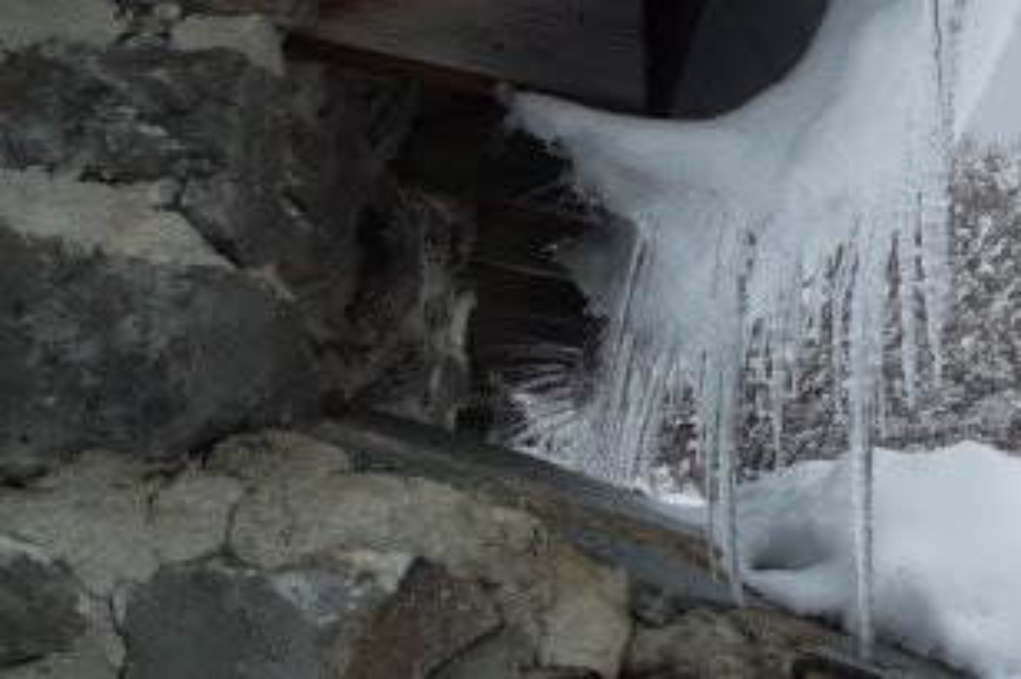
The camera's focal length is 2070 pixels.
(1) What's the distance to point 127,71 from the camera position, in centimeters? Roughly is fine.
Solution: Roughly 171 cm.
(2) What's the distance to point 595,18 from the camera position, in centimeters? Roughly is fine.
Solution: Roughly 198 cm.
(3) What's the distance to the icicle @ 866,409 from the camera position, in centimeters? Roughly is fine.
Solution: Roughly 186 cm.
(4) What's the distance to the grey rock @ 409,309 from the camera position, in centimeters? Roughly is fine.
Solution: Roughly 237 cm.
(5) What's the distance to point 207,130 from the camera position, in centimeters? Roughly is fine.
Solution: Roughly 173 cm.
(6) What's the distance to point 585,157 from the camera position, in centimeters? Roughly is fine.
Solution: Roughly 195 cm.
